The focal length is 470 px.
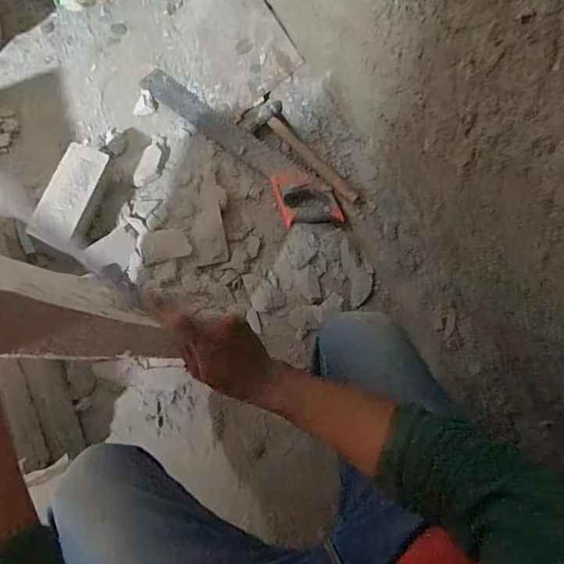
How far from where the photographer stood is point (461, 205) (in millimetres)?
737

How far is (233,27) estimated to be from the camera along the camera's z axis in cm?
106.3

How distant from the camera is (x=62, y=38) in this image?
3.621ft

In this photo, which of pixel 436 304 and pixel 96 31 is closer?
pixel 436 304

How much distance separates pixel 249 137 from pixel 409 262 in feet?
1.433

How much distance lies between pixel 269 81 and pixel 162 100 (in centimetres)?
24.5

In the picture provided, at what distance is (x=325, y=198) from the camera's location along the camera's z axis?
3.217ft

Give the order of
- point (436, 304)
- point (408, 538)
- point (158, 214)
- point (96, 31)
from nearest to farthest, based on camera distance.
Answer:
point (408, 538) < point (436, 304) < point (158, 214) < point (96, 31)

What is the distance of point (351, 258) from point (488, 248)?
0.982ft

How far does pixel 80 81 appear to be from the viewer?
3.535ft

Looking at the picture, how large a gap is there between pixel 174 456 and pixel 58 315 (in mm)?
442

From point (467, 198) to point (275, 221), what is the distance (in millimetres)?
403

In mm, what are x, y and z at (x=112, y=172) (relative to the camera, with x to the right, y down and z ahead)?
(-358, -232, 1003)

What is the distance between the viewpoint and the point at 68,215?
87.0cm

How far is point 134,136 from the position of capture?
1036mm

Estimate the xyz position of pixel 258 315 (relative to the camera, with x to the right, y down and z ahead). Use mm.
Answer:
(-46, 66, 945)

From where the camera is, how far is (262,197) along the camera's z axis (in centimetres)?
99.8

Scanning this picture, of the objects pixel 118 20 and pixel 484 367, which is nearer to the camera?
pixel 484 367

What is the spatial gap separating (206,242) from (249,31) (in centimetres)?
48.5

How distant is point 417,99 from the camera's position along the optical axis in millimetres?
697

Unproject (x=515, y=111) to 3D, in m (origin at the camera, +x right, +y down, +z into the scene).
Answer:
(0.260, -0.190, 0.528)

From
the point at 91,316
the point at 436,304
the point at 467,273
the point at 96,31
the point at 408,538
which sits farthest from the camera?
the point at 96,31
